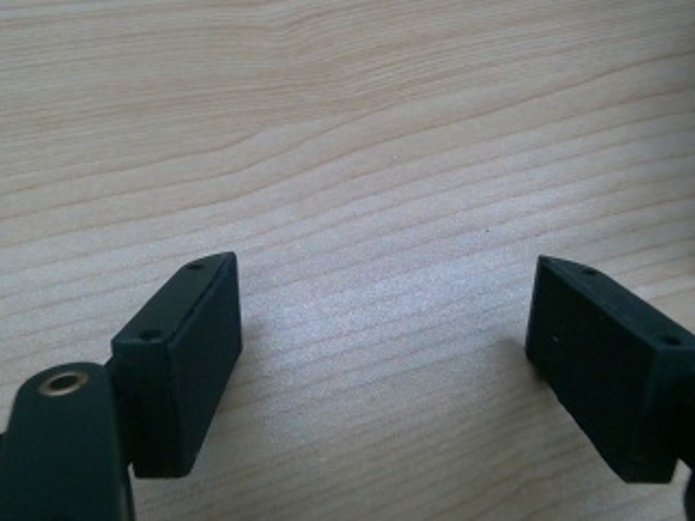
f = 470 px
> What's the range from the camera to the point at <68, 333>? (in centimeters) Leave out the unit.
10.8
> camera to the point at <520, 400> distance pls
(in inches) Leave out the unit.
4.1
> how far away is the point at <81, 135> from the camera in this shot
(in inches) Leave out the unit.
5.4
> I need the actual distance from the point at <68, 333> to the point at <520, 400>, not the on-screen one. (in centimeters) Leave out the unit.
10.4
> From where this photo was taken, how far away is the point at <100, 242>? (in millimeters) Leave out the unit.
120
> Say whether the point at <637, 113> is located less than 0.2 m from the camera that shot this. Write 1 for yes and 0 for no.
1
